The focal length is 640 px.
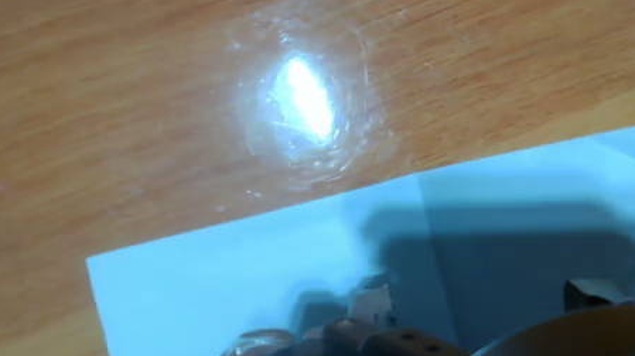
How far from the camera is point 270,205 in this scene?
0.28 metres

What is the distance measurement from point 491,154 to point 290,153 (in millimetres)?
90

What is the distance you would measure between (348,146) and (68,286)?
135 mm

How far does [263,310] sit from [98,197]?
3.42 inches

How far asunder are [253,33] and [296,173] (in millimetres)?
65

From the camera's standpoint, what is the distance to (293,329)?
285 mm

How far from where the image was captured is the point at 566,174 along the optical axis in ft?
0.92

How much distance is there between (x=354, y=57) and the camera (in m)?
0.28

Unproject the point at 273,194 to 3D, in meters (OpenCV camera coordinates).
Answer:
(-0.019, 0.007, 0.285)

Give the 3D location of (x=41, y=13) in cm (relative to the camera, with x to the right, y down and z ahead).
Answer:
(-11.9, -7.2, 28.6)

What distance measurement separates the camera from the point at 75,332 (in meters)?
0.29

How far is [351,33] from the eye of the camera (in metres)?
0.28

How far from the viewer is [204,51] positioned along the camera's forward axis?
285 mm

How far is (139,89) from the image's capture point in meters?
0.29

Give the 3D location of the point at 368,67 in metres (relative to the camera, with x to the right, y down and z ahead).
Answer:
(0.023, -0.050, 0.283)

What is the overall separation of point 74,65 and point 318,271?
0.14 m

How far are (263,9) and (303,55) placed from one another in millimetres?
27

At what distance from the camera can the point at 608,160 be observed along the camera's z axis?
280mm
